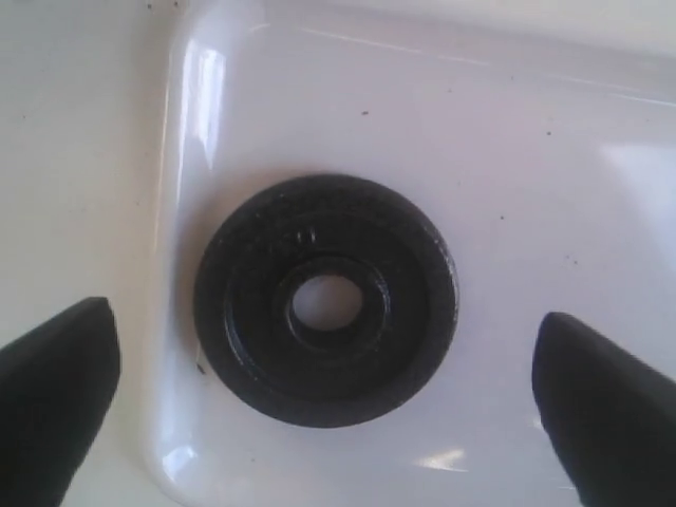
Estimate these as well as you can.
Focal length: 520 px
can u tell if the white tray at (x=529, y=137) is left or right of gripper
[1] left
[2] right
[2]
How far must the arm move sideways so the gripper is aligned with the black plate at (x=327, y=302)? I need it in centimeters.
Left: 0.2 centimeters.
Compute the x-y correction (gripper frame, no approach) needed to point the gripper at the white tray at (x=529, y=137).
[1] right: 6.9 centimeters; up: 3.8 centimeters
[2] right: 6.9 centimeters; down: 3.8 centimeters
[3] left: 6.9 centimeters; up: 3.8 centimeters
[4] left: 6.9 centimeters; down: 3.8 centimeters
[1]
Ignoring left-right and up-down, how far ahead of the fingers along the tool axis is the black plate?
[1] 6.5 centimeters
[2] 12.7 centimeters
[1]
